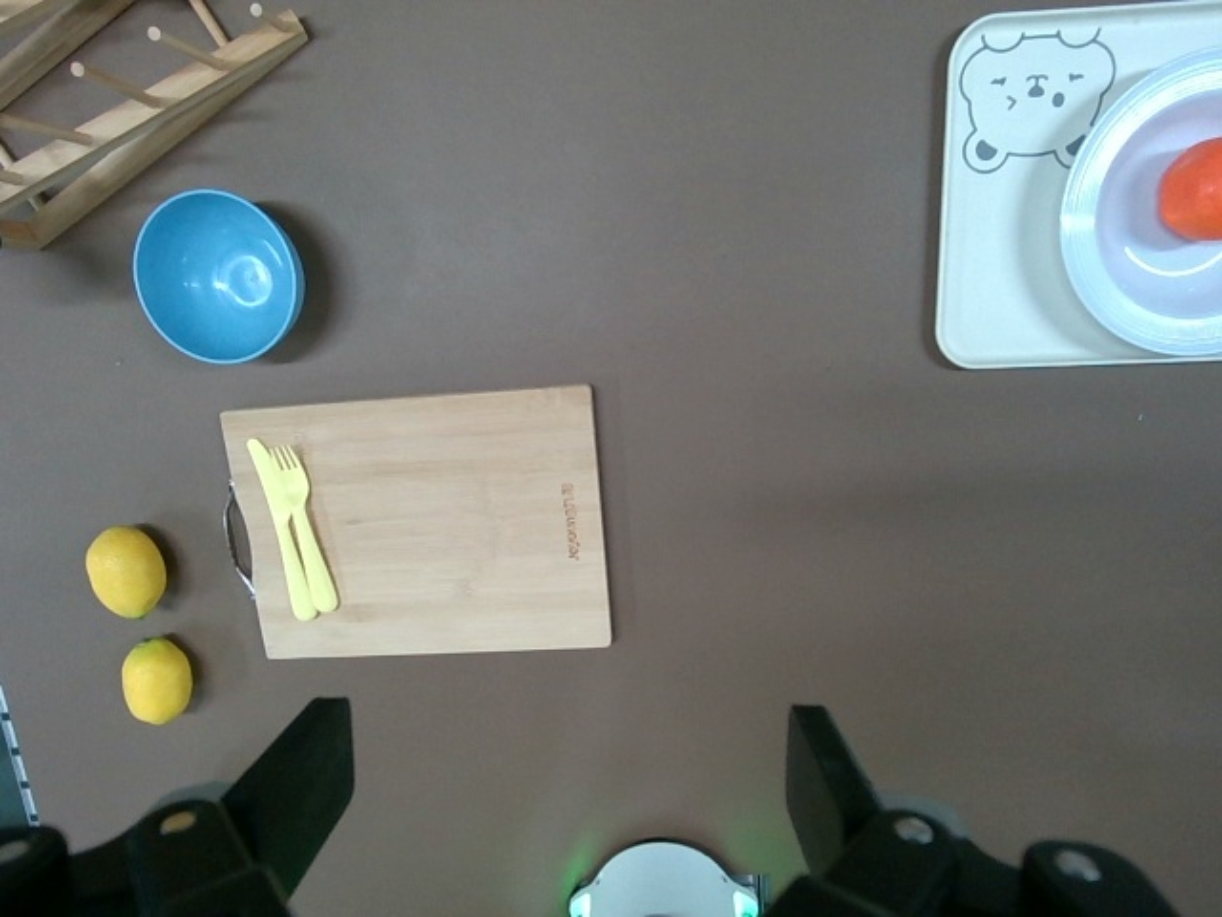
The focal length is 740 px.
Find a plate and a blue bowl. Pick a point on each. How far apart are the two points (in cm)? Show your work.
Plate: pixel (1148, 281), depth ≈ 59.3 cm
Blue bowl: pixel (214, 266), depth ≈ 61.9 cm
Offset across the image ≈ 76.9 cm
Depth offset = 61.9 - 59.3 = 2.6 cm
Straight-line distance = √(offset across the image² + depth offset²) = √(76.9² + 2.6²) = 76.9 cm
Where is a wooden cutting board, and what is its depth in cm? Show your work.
Position in the image: (455, 507)
Opposite edges: (249, 539), (599, 515)
Apparent span = √((599 - 249)² + (539 - 515)²) = 351 px
Actual span ≈ 32.4 cm
Distance from the camera = focal length × actual span / apparent span = 740 × 32.4 / 351 = 68.3 cm
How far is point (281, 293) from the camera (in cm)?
62.2
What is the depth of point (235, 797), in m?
0.12
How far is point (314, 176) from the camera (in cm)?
61.6
